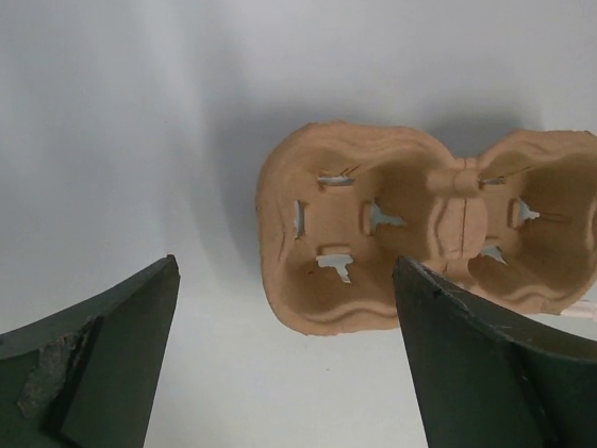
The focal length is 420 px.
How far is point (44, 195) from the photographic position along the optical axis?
19.8 centimetres

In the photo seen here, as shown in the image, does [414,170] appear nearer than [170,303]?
No

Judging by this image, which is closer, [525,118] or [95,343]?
[95,343]

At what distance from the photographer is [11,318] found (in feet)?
0.67

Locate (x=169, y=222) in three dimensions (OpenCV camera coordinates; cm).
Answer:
(-6.9, -0.1, 21.7)

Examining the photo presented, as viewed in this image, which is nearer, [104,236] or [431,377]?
[431,377]

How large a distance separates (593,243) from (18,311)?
1.055 feet

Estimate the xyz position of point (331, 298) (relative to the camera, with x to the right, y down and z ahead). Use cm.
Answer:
(1.7, 3.8, 21.3)

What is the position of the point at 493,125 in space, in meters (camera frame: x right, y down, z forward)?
(0.123, -0.063, 0.262)

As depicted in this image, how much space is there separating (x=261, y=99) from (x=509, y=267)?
0.18 meters

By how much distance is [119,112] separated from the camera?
7.93 inches

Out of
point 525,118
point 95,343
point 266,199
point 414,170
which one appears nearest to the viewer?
point 95,343

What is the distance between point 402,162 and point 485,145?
8.1 cm

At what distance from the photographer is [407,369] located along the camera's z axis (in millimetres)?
274

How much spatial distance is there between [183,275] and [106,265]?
0.04m

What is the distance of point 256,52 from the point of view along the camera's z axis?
0.705ft

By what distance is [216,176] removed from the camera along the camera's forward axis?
0.22 metres

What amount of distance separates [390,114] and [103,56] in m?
0.16

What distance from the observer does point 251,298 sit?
236mm

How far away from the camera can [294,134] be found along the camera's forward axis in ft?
0.61

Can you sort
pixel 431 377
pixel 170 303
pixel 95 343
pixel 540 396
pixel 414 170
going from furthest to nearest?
1. pixel 414 170
2. pixel 170 303
3. pixel 431 377
4. pixel 95 343
5. pixel 540 396

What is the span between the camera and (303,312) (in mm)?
203

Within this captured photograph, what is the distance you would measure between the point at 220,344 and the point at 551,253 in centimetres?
21.3
